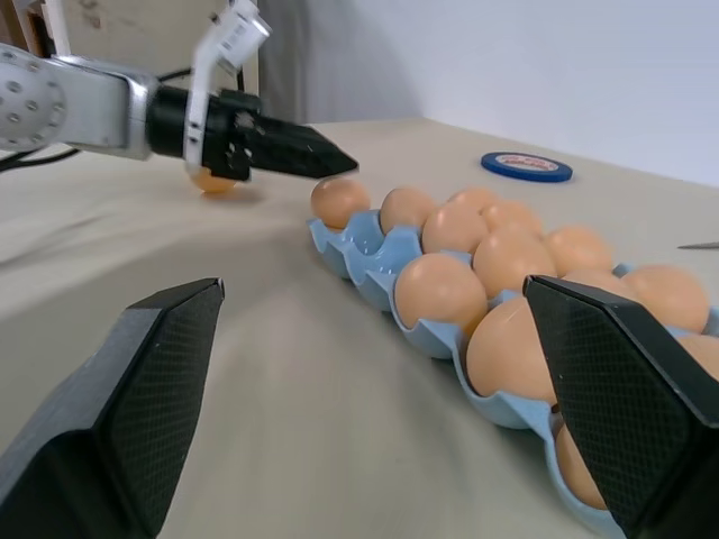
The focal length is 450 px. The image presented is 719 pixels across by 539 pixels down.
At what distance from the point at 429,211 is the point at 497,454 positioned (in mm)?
164

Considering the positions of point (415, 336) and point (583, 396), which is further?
point (415, 336)

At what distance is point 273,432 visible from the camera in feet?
0.56

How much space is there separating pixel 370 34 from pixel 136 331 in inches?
39.77

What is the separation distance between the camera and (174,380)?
0.07 m

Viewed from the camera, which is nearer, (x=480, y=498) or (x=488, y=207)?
(x=480, y=498)

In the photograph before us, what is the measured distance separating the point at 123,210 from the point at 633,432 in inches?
15.49

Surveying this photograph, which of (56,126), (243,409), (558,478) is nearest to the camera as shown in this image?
(558,478)

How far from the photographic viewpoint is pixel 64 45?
0.86 m

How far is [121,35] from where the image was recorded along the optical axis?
882 mm

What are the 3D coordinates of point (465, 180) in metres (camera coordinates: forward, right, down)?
(0.522, 0.132, -0.104)

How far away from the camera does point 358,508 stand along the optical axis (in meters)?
0.14

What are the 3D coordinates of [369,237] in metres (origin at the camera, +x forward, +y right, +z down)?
(0.294, 0.010, -0.020)

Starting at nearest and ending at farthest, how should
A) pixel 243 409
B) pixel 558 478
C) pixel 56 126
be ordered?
pixel 558 478 → pixel 243 409 → pixel 56 126

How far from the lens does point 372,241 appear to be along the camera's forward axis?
0.957 ft

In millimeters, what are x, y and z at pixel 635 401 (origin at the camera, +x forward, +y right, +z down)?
(66, 42, 20)

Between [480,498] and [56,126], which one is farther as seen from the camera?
[56,126]

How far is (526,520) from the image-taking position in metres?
0.14

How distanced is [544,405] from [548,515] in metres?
0.04

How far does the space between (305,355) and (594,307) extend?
0.519 ft

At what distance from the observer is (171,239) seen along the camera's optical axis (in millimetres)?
325

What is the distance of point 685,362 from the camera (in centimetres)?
6.4
